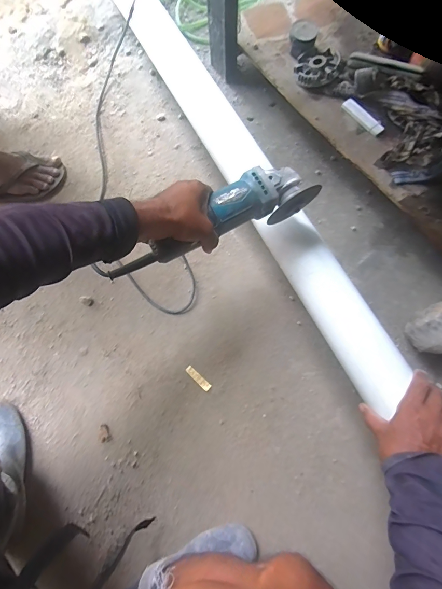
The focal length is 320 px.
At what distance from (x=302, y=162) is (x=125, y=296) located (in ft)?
1.72

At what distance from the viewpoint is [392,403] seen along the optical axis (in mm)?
464

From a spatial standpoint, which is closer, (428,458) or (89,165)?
(428,458)

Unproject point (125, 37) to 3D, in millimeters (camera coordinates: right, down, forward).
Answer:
(-252, -678, 837)

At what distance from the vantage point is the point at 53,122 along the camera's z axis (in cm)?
79.7

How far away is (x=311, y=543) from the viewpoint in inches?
22.70

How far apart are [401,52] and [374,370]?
72.3 cm

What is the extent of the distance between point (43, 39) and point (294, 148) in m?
0.70

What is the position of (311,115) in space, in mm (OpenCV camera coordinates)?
(198, -394, 698)

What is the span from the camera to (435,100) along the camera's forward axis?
66.1cm

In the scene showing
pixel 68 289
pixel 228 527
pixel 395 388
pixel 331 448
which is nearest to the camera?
pixel 395 388

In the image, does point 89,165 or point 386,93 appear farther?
point 89,165

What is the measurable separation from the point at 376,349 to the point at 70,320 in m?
0.59

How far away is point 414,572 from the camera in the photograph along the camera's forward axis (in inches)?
12.74

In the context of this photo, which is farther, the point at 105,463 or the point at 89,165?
the point at 89,165

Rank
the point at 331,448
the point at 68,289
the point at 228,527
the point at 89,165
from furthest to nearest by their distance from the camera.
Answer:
the point at 89,165 > the point at 68,289 > the point at 331,448 > the point at 228,527

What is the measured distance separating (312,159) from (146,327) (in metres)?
0.56

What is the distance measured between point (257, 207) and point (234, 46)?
1.788 feet

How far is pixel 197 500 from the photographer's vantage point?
0.59 meters

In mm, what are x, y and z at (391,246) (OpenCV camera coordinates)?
(385, -108, 717)

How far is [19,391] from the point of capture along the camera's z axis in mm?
640

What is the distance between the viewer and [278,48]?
2.432ft

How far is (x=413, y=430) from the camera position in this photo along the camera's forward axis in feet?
1.39
